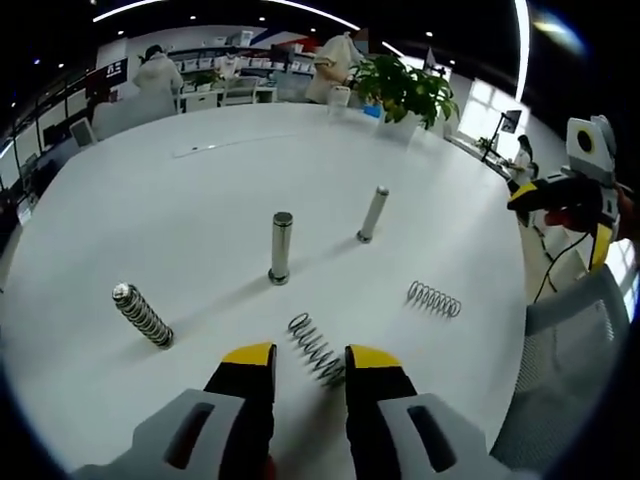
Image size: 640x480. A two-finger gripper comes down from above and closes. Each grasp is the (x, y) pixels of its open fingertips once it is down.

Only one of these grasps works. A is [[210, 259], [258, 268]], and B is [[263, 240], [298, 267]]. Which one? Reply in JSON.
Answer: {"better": "B", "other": "finger_hits_object"}

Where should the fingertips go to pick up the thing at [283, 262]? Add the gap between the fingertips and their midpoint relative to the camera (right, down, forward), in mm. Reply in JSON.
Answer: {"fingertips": [[251, 247], [309, 258]], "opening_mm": 41, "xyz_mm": [-24, 2, 142]}

